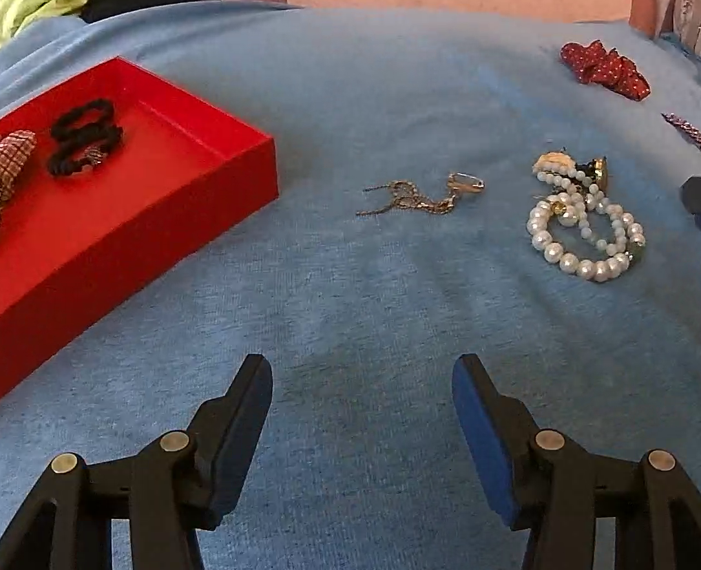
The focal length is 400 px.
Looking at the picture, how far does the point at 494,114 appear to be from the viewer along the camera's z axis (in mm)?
257

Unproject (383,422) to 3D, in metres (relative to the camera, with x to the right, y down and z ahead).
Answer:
(0.011, 0.046, 0.126)

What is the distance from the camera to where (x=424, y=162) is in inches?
8.59

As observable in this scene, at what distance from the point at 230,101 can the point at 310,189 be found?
0.131 meters

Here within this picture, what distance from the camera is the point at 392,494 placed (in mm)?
111

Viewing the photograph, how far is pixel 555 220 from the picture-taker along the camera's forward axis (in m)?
0.189

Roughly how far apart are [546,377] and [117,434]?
0.522 feet

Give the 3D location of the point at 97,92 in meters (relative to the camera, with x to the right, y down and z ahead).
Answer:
(-0.227, -0.165, 0.268)

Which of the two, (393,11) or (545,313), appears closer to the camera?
(545,313)

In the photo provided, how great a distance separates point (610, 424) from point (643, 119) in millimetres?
313

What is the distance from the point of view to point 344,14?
0.418 metres

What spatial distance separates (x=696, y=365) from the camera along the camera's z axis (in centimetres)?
12.7

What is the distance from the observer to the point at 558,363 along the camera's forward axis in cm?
13.6

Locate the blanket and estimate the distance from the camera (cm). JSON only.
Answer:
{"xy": [367, 313], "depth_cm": 15.4}

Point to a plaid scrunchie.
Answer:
[11, 154]

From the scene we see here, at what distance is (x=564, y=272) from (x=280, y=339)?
5.07 inches

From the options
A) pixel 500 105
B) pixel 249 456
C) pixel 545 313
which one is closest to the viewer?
pixel 249 456

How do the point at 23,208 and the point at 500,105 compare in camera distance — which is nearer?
the point at 23,208

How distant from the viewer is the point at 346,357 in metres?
0.142

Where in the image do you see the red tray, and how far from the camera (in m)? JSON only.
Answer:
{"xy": [238, 178], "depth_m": 0.171}
